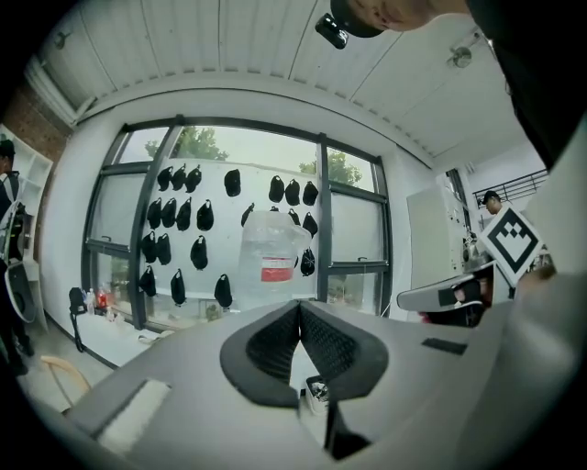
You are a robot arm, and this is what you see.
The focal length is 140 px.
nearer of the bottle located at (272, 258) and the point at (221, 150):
The bottle located at (272, 258).
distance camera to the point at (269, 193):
122.3 cm.
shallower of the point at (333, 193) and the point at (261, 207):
The point at (261, 207).
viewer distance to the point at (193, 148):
109.3 cm.
